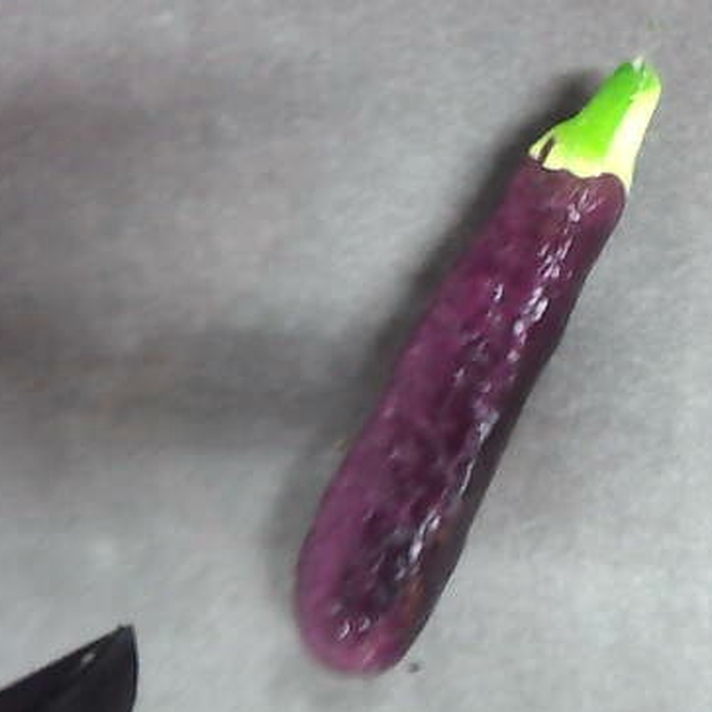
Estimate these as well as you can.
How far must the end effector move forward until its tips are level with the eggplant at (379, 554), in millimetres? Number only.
93

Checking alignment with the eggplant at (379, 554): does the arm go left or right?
left

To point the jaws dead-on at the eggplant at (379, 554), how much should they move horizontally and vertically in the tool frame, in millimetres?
16 to the left, then 29 down

